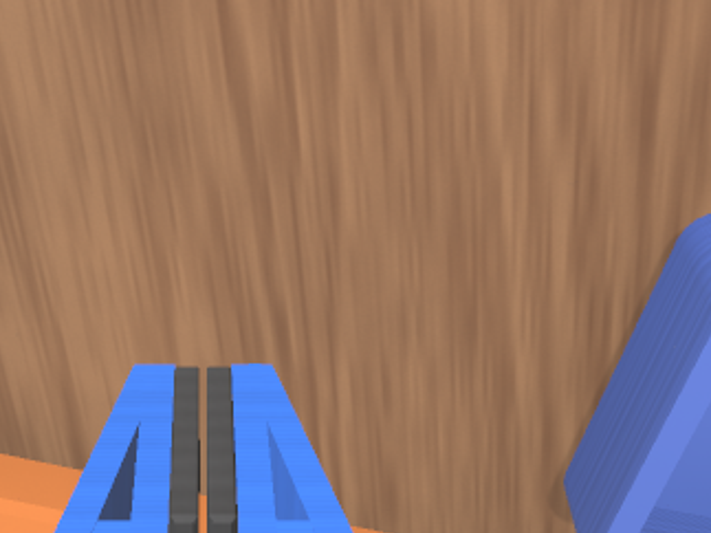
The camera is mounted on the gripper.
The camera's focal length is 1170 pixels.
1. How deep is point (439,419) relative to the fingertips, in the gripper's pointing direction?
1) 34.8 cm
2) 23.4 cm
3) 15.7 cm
3)
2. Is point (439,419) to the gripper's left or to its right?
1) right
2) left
1)
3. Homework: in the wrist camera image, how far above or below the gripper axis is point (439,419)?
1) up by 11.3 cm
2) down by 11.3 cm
2)
